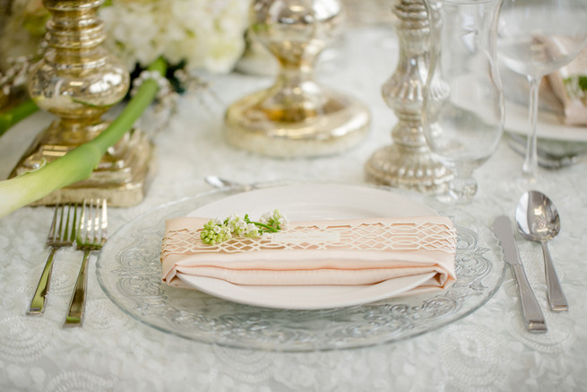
Edge to edge, how wide is the silver fork @ 88,245 (centimetres)?
Answer:
2.0 cm
Report the longest visible dimension of the glass charger plate @ 287,328. Give it in centimetres.
Answer:
28.4 cm
how big is the folded napkin @ 317,254 lengthwise
Give it in centimetres.
Answer:
21.9 cm
I want to know how far the folded napkin @ 317,254 is from the camera. Give it in centimetres.
Answer:
69.1 cm
